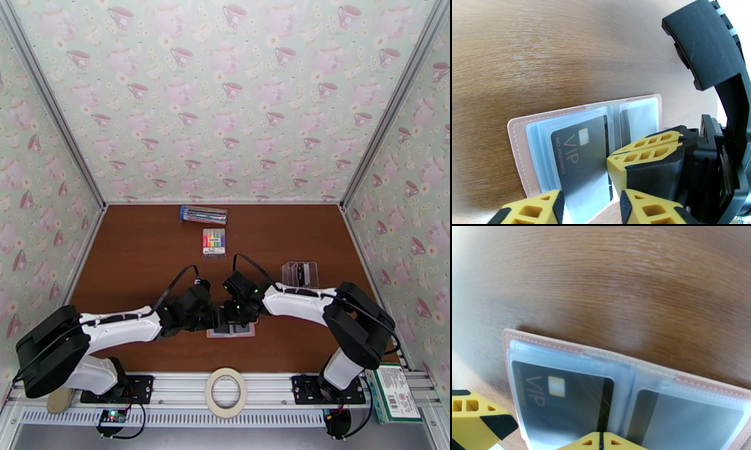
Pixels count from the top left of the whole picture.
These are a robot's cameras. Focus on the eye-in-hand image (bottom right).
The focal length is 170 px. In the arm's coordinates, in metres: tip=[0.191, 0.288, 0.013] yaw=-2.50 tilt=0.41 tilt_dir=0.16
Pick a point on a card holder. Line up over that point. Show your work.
Card holder: pixel (715, 385)
Going straight down, the gripper lands at: (612, 431)
Error right in the image: about 0.049 m
Error up in the image: about 0.040 m
Image right, in the arm's axes = (cos(yaw), sin(yaw)) = (cos(-2.50), sin(-2.50)) = (-0.801, -0.598)
Image up, in the arm's axes = (-sin(yaw), cos(yaw)) = (0.598, -0.801)
Move = error right * image right + error up * image up = 0.049 * (-0.801, -0.598) + 0.040 * (0.598, -0.801) = (-0.015, -0.061) m
Target = tip + move = (0.191, 0.288) + (-0.015, -0.061) = (0.176, 0.227) m
Length of the move = sqrt((-0.015)^2 + (-0.061)^2) = 0.063 m
Lined up already (within 0.02 m)? 0.063 >= 0.02, so no
